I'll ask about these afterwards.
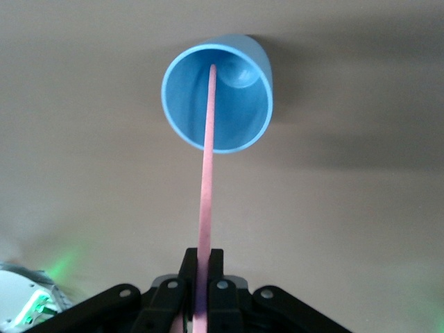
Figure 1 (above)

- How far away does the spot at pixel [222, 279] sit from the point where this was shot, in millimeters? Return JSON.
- {"estimate_mm": 121}
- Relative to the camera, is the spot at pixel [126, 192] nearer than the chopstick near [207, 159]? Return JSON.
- {"estimate": false}
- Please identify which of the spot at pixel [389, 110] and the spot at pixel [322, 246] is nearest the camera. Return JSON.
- {"estimate": "spot at pixel [389, 110]"}
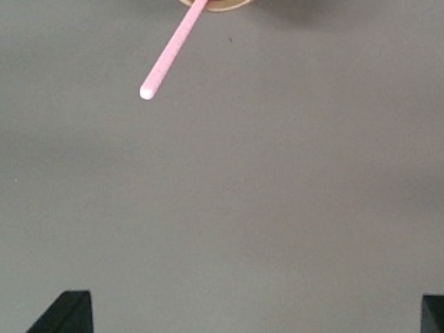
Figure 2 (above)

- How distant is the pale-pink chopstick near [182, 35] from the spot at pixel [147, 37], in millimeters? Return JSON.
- {"estimate_mm": 182}
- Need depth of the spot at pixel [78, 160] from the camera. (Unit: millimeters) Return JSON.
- {"estimate_mm": 577}
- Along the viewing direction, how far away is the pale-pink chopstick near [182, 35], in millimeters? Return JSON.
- {"estimate_mm": 346}
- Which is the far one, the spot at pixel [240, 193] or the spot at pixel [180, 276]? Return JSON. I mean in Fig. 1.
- {"estimate": "spot at pixel [240, 193]"}
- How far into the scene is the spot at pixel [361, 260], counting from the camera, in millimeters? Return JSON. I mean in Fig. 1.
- {"estimate_mm": 397}
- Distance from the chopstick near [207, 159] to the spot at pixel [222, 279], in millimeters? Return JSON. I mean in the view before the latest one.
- {"estimate_mm": 74}
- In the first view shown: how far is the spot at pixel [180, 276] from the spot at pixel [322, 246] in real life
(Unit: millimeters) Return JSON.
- {"estimate_mm": 323}
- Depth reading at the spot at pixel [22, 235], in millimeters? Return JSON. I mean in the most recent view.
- {"estimate_mm": 619}
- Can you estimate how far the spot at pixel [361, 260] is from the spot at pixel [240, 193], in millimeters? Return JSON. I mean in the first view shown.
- {"estimate_mm": 212}
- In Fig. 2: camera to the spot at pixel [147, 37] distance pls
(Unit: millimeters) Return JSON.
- {"estimate_mm": 518}
